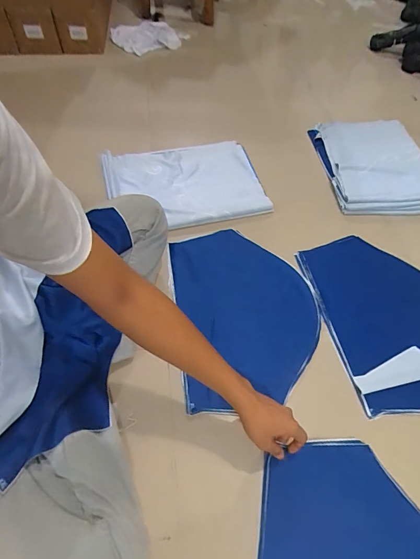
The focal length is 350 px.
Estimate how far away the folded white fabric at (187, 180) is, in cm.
90.6
